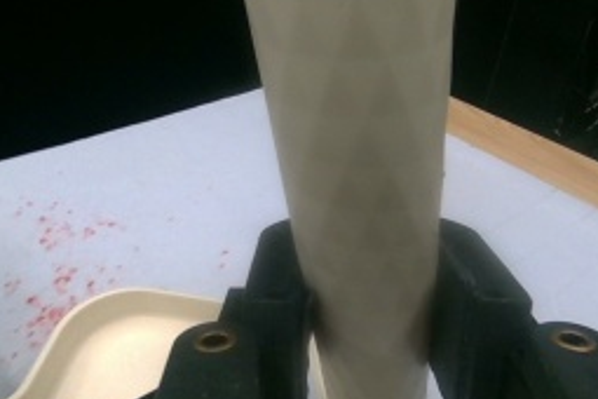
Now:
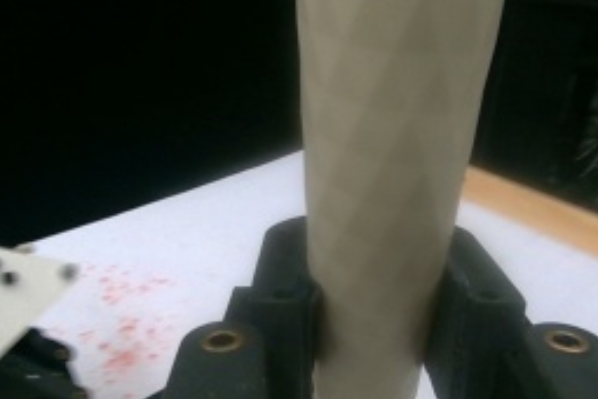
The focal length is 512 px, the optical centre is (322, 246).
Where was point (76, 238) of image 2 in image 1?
[15, 167]
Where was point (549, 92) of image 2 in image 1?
[564, 36]
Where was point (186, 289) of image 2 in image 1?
[138, 235]
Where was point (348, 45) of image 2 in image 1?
moved
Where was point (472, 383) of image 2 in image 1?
on the gripper
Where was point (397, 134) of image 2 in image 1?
moved
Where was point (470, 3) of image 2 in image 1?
moved
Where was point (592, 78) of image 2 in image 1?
out of view
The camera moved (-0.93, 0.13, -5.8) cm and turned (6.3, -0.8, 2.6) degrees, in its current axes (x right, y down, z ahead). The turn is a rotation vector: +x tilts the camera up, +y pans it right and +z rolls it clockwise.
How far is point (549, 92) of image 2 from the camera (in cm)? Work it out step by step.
In image 1: (564, 36)
Lens distortion: small
With the camera's turn undone = (564, 36) rotated by (-6.3, 0.8, -2.6) degrees = (555, 88)
Shift in x = 555 - 549 = 6 px, too small to triangulate
Depth: about 141.6 cm
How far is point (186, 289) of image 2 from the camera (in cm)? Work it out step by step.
In image 1: (138, 235)
Lens distortion: small
With the camera's turn undone = (138, 235) rotated by (-6.3, 0.8, -2.6) degrees = (146, 300)
Shift in x = 146 - 186 = -40 px
Pixels from centre = 146 - 322 = -176 px
Depth = (focal length * move right - pixels from centre * move ahead) / shift = (512 * (-0.93) - (-176) * (-5.8)) / (-40) = (-476.16 - 1020.8) / (-40) = -1496.96 / (-40) = 37.4 cm
